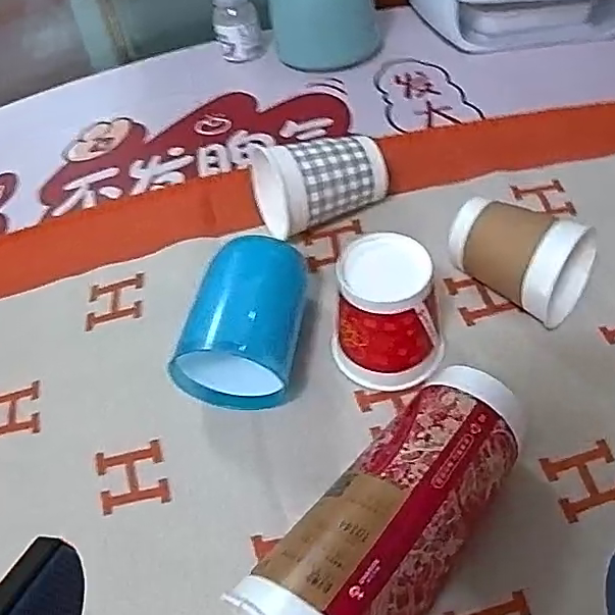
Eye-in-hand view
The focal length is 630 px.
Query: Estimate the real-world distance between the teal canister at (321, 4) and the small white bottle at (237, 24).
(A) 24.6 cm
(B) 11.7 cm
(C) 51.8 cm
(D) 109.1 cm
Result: B
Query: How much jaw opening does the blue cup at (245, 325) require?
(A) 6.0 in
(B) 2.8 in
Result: B
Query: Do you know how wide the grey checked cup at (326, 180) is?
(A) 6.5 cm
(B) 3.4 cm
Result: A
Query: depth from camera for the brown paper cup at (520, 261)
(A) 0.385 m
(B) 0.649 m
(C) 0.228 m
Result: A
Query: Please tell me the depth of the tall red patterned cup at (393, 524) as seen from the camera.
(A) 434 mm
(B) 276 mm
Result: B
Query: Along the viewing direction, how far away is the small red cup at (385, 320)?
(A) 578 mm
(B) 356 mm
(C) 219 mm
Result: B
